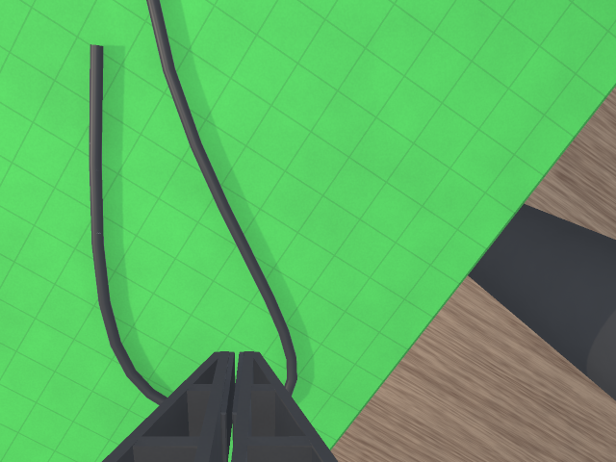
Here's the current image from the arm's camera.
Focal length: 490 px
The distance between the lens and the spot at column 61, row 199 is 187 millimetres.
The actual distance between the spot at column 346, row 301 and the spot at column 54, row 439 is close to 144 millimetres.
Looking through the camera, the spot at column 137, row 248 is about 195 millimetres away.
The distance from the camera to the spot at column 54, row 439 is 214 millimetres.
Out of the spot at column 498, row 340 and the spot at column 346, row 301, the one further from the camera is the spot at column 498, row 340.
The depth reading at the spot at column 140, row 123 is 183 millimetres.
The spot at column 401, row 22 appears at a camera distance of 183 millimetres.
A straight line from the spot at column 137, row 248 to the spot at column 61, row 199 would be 35 millimetres long.
